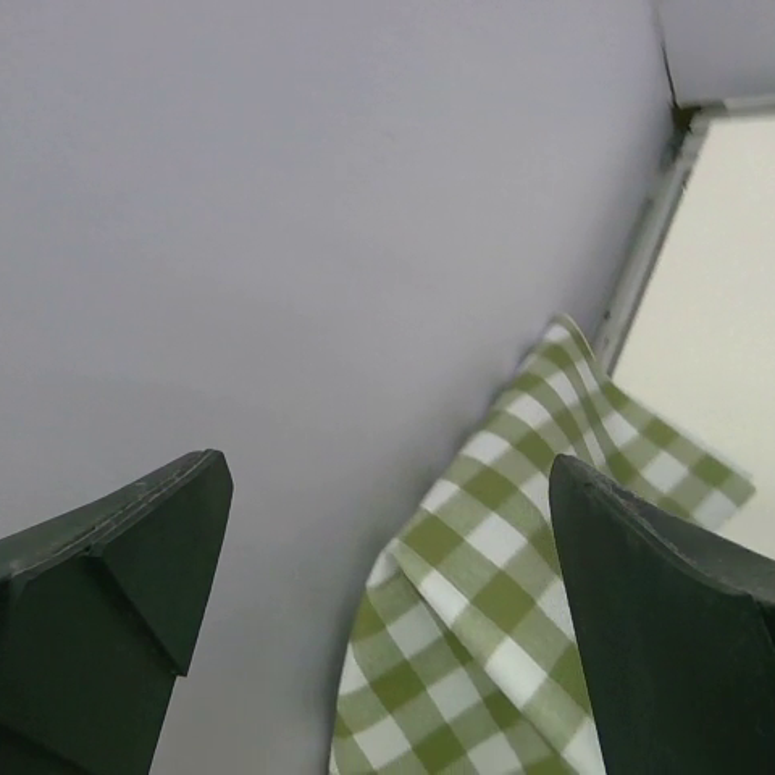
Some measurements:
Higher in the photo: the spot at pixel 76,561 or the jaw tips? The jaw tips are higher in the photo.
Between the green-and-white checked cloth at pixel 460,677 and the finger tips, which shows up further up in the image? The finger tips are further up in the image.
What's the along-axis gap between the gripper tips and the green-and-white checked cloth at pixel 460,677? To be level with the green-and-white checked cloth at pixel 460,677, the gripper must still advance 2 cm.
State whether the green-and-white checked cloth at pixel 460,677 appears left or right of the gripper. The green-and-white checked cloth at pixel 460,677 lies to the gripper's right.
